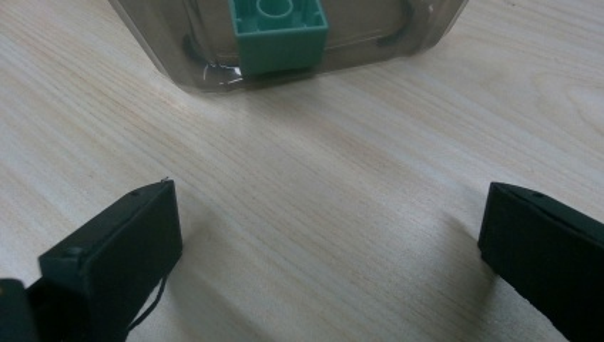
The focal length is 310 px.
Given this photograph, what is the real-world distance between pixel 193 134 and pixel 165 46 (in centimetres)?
3.7

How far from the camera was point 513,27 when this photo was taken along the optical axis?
14.2 cm

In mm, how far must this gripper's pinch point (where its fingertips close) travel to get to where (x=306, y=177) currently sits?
9

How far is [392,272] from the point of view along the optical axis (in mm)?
93

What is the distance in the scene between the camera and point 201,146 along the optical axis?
0.374 feet

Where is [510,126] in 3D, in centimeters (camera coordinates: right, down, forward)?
(8.0, -1.7, 11.7)

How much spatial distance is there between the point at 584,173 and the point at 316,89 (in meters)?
0.101

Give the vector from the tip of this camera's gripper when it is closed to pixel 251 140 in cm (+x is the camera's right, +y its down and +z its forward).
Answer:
(-2.7, -1.8, 0.2)

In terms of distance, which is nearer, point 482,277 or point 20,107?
point 482,277

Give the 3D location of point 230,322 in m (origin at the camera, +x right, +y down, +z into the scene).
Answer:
(-0.020, 0.043, 0.087)

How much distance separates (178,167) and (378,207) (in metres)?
0.071

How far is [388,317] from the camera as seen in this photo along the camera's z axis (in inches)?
3.45

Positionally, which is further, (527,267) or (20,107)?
(20,107)

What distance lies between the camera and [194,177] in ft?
0.354

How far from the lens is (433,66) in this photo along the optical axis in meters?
0.131

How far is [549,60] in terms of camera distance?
0.435ft

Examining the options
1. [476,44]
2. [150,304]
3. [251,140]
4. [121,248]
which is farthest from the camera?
[476,44]

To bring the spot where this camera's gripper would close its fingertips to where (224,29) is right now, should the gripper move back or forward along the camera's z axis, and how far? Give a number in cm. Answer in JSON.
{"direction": "forward", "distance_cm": 2.8}

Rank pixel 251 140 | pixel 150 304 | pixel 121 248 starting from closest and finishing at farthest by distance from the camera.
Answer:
pixel 121 248 → pixel 150 304 → pixel 251 140

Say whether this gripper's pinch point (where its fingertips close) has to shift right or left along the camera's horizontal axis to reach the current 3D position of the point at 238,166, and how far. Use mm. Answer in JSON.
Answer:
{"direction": "left", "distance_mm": 31}

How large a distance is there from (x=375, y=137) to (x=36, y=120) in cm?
13.1

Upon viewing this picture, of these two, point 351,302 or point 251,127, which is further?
point 251,127

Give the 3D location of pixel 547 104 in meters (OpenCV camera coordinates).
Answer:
(0.098, -0.026, 0.122)

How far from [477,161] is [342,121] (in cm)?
5.1

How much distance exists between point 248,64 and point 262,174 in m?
0.041

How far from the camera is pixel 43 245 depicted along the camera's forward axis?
0.098 meters

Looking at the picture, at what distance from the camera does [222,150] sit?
0.113 metres
